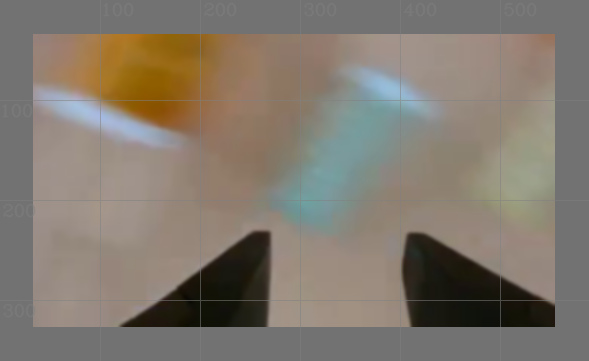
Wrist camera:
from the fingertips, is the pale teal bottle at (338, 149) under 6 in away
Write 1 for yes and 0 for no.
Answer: 1
